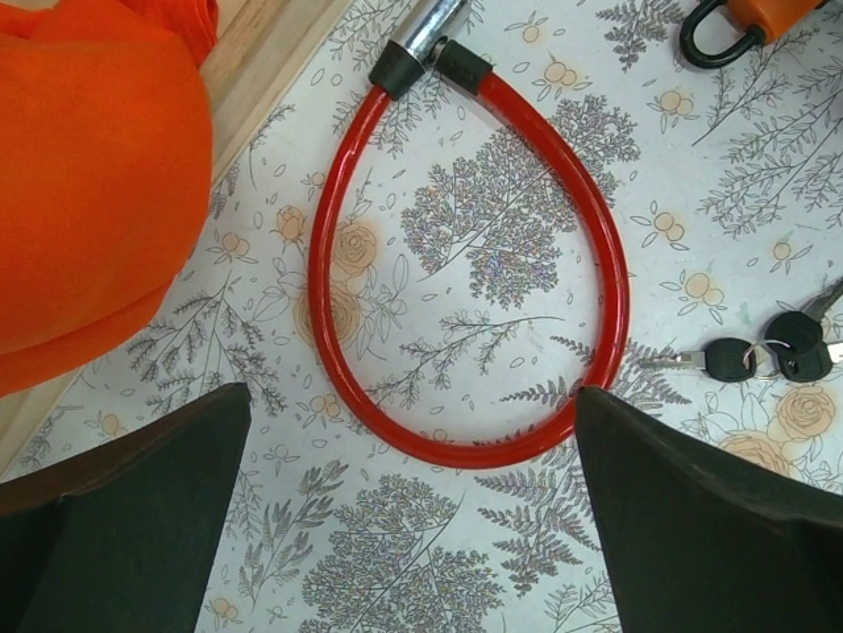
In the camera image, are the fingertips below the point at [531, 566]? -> no
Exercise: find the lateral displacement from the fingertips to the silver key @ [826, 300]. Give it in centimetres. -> right 20.1
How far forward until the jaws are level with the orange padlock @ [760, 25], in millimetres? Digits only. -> 196
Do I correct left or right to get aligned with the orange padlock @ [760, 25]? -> right
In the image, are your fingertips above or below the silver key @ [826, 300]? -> below
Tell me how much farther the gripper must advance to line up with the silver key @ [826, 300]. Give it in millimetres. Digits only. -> 103
